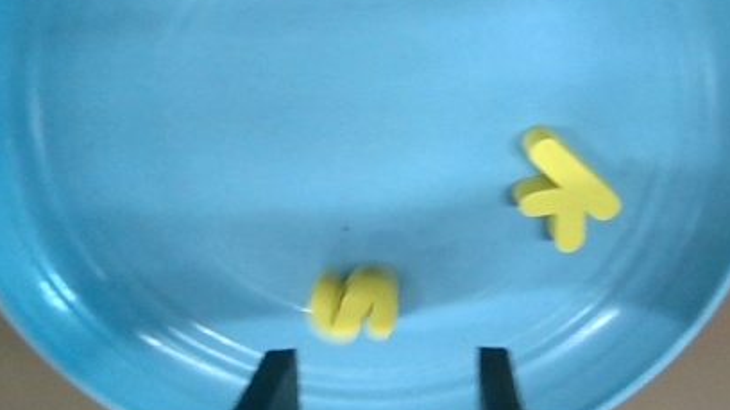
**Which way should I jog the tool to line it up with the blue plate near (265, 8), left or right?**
The blue plate near (265, 8)? left.

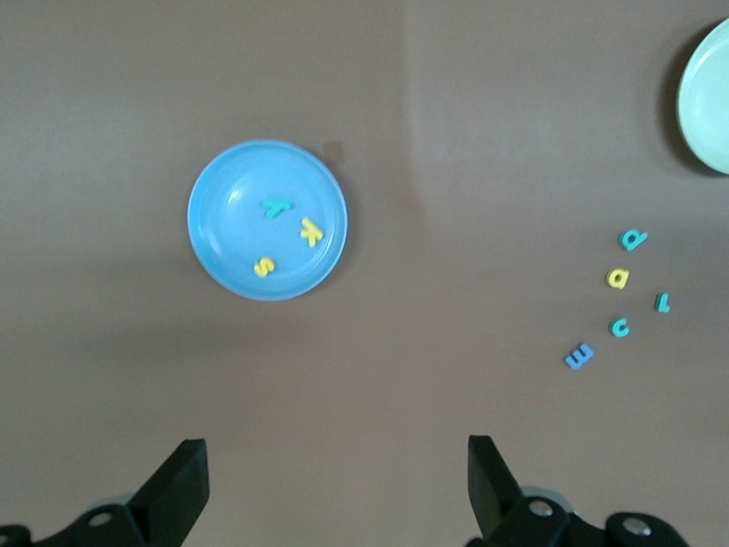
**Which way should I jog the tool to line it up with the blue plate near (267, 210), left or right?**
The blue plate near (267, 210)? left.

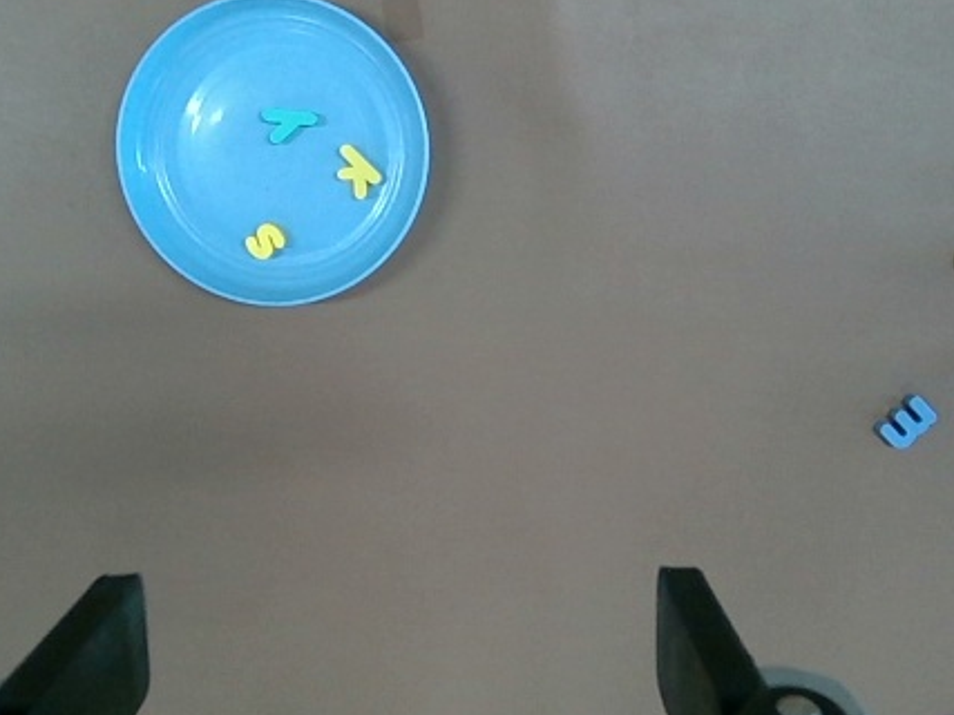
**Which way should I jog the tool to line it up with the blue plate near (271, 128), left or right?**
The blue plate near (271, 128)? left.

